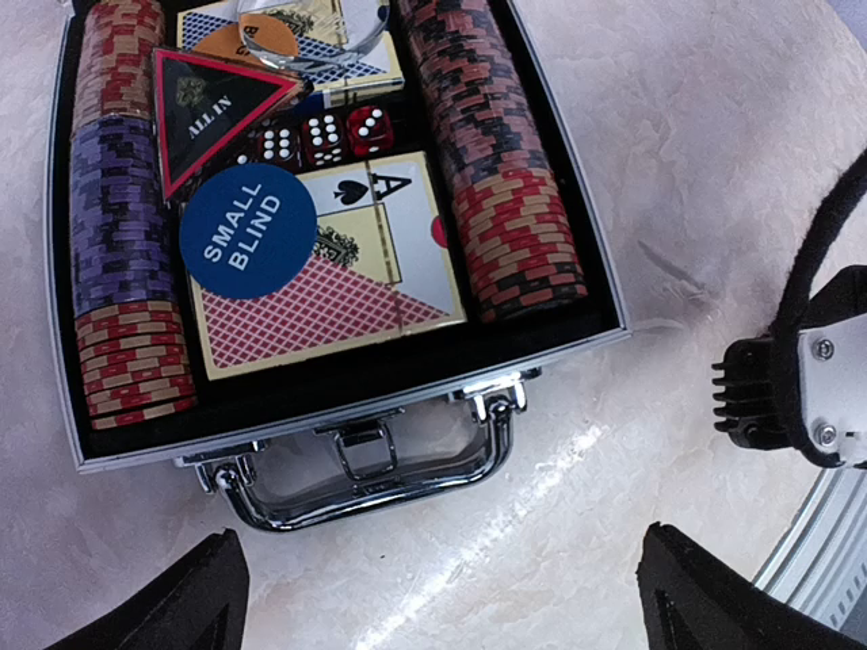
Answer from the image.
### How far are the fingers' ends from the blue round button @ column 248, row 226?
It measures 12 centimeters.

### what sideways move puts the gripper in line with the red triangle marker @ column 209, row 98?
Close to 8 centimeters left.

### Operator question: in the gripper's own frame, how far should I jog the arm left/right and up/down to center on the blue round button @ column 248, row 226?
You'd move 6 centimeters left and 5 centimeters up.

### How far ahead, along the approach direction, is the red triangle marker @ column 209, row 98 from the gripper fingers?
Estimated 10 centimeters.

